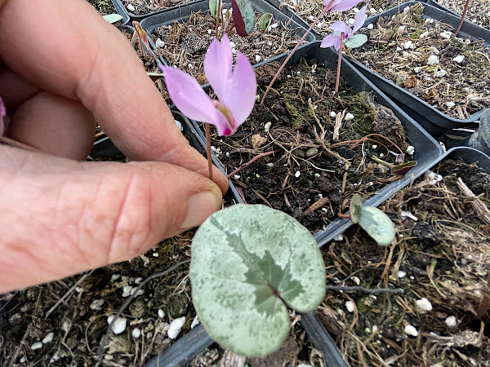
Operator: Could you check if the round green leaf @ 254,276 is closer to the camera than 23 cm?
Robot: yes
